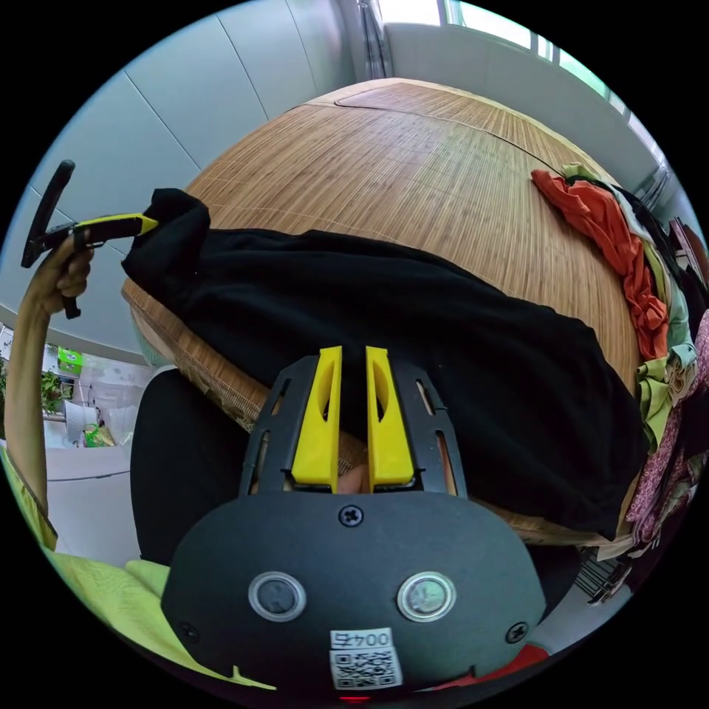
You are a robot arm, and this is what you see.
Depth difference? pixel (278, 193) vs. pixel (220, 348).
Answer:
72 millimeters.
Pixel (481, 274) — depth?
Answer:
300 millimeters.
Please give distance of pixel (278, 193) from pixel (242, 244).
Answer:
177 millimeters.
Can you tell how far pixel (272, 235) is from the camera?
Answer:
345 millimeters.
